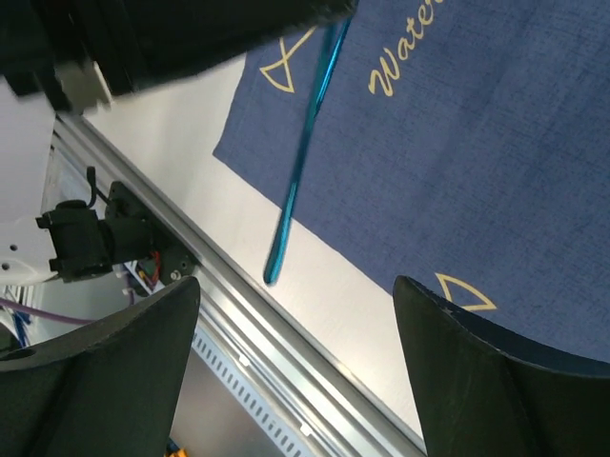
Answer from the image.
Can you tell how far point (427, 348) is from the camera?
About 11.1 centimetres
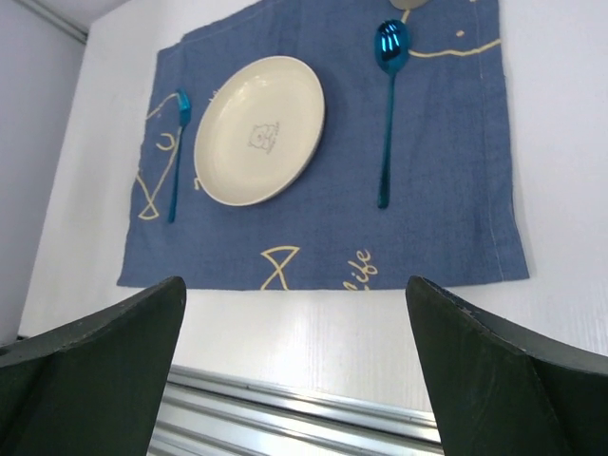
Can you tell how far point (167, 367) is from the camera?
About 13.0 centimetres
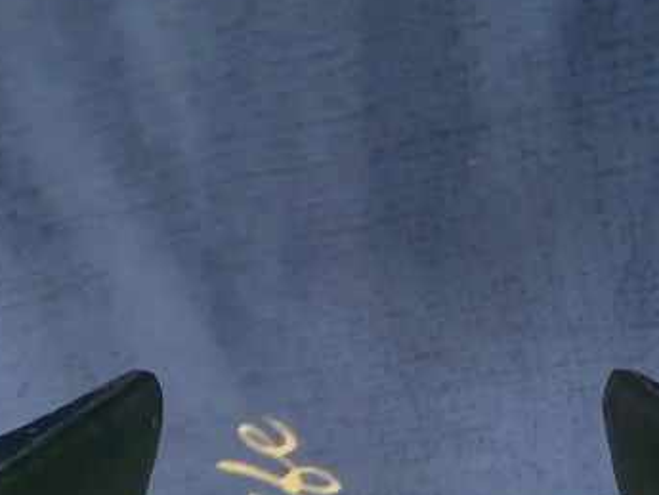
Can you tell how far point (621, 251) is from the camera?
About 15.5 centimetres
